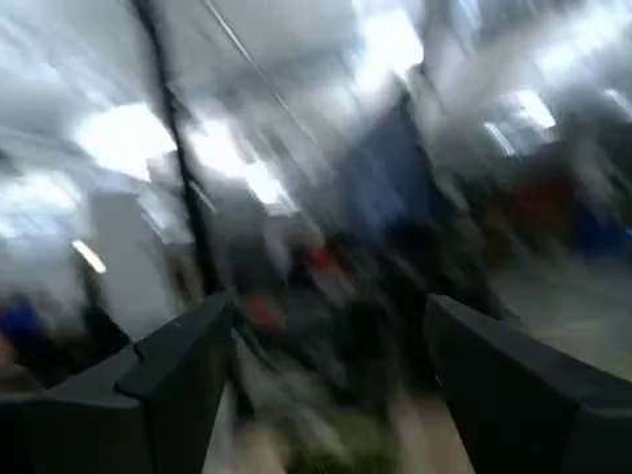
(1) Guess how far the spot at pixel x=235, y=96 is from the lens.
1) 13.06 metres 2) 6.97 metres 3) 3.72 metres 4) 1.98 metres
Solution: 4)
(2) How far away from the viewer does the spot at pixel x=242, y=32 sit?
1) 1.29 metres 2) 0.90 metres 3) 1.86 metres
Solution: 3)
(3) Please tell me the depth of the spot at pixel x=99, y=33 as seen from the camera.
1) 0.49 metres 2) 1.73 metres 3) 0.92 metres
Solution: 2)
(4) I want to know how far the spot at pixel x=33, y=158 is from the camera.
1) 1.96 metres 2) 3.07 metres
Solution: 1)
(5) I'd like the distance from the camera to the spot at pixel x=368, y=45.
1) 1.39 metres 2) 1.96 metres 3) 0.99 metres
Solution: 2)
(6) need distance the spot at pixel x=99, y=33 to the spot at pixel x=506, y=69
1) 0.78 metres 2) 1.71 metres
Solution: 2)
